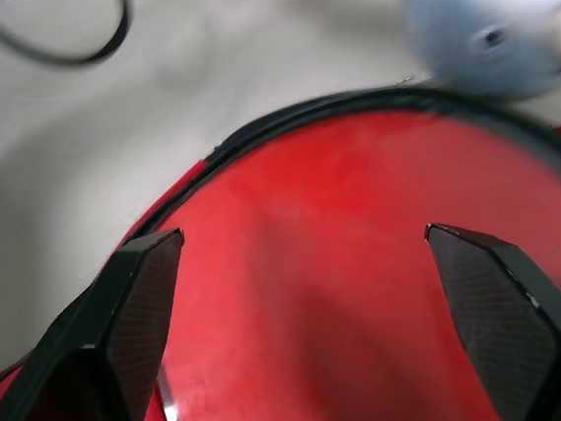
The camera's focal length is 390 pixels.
- what's the real distance the surface at (234, 138) to the surface at (122, 326)
Roughly is fine.
- Roughly 161 mm in a straight line.
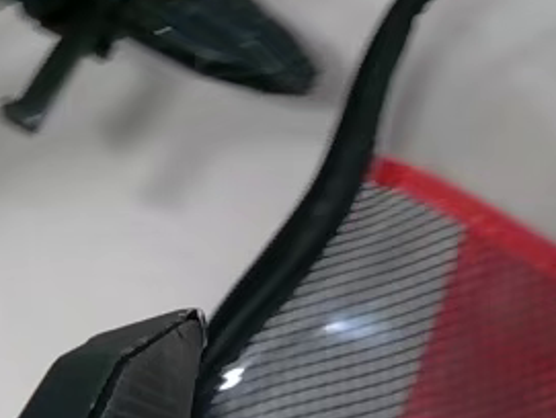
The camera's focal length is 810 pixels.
- what's the real distance the surface at (275, 384) to the surface at (538, 132)
Roughly is fine.
- Roughly 146 mm in a straight line.
